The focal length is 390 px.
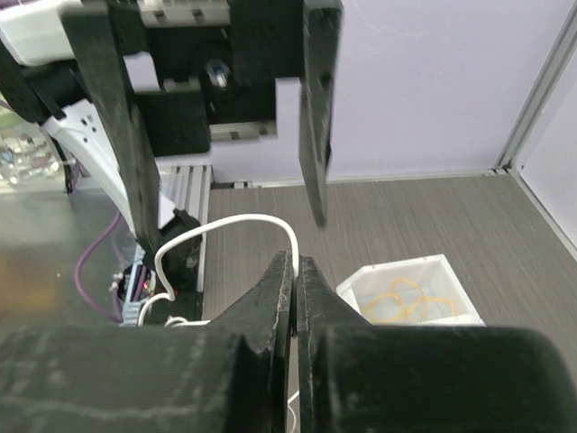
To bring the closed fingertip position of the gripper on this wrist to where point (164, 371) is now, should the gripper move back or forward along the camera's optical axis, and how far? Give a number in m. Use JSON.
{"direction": "back", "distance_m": 0.117}

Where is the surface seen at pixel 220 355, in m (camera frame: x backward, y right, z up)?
(-0.035, -0.006, -0.012)

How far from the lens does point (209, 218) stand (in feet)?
2.623

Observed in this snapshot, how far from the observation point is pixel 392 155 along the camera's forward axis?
0.932 meters

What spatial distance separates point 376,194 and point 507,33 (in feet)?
1.314

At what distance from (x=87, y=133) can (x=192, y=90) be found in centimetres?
34.2

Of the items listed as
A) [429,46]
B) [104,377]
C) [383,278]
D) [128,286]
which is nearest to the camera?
[104,377]

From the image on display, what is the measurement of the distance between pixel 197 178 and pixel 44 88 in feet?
1.387

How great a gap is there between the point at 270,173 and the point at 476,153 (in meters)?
0.510

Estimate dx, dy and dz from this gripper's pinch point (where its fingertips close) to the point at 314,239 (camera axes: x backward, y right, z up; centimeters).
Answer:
(-61.0, 4.8, -2.7)

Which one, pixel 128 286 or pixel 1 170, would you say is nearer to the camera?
pixel 128 286

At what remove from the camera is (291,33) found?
0.221 metres

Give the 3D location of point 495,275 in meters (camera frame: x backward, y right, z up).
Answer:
(-0.701, 0.381, -0.109)

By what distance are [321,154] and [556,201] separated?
32.04 inches

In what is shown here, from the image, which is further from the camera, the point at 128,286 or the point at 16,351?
the point at 128,286

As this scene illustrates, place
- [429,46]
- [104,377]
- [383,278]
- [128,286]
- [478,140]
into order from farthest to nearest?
[478,140] > [429,46] > [128,286] > [383,278] > [104,377]

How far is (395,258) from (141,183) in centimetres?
59.8

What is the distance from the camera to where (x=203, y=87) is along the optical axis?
0.816 ft

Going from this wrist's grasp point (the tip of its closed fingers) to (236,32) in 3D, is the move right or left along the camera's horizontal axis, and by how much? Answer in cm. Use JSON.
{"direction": "left", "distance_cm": 3.1}

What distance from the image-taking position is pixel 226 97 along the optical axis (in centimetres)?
25.8

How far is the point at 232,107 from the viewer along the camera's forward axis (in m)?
0.263

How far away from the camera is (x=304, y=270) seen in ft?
0.402

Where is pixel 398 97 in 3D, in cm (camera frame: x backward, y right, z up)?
(-82.1, 23.5, 25.2)

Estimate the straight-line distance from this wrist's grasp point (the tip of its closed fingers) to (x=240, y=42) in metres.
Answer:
0.138

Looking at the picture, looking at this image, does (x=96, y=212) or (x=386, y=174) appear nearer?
(x=96, y=212)

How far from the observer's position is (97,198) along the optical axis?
2.731 feet

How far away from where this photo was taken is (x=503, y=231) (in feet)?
2.555
